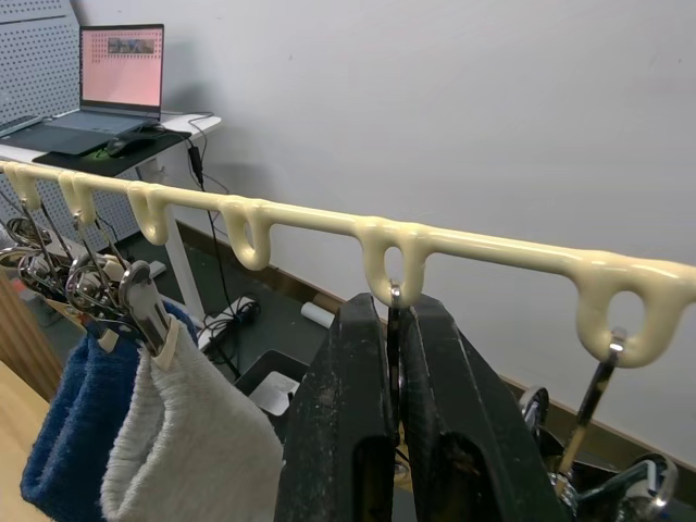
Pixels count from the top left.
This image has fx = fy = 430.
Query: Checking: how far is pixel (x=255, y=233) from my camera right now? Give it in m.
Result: 0.100m.
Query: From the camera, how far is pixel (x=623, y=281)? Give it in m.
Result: 0.071m from the camera.
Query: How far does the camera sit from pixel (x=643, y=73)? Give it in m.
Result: Estimated at 0.607m.
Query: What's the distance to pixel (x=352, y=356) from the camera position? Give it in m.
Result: Roughly 0.071m from the viewpoint.
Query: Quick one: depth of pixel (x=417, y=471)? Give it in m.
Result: About 0.065m.
